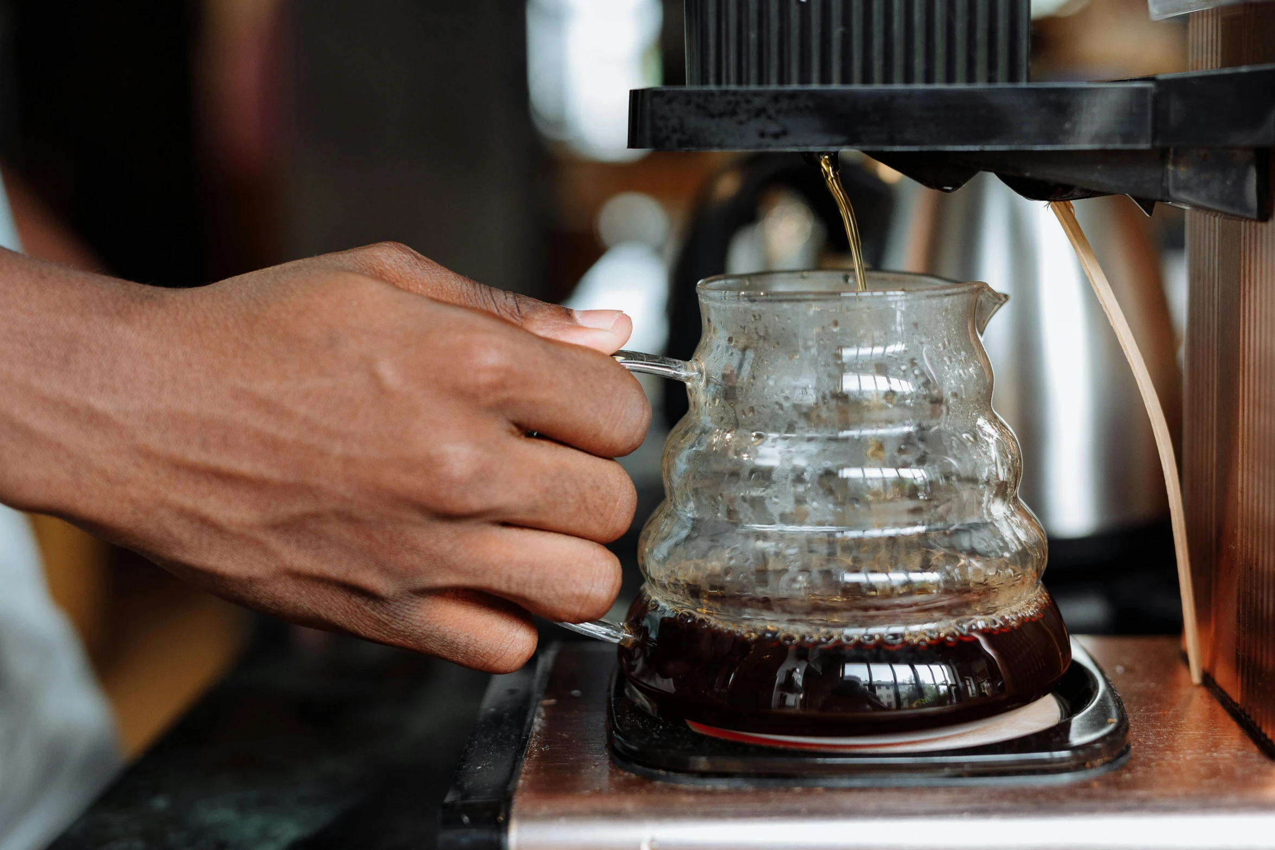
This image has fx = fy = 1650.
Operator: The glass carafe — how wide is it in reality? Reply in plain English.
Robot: About 4.8 inches.
